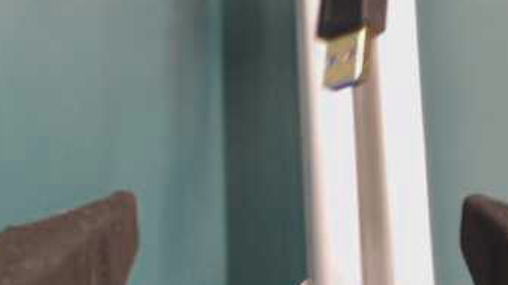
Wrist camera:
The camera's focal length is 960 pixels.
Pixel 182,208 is 0 mm above the work surface.
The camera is 264 mm above the work surface.
